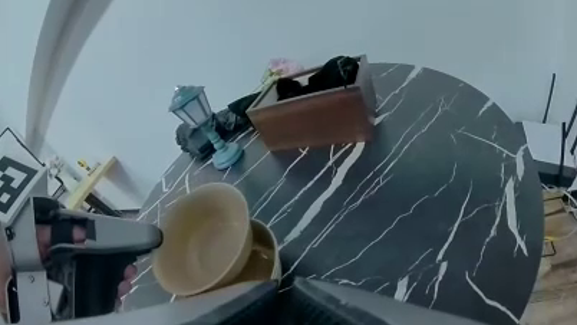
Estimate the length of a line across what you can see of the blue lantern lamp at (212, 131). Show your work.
True size ≈ 18.7 cm
Endpoints: (177, 88), (236, 160)
Apparent size = √((236 − 177)² + (160 − 88)²) = 93 px
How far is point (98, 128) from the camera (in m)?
1.164
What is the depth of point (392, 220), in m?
0.224
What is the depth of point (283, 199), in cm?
32.1
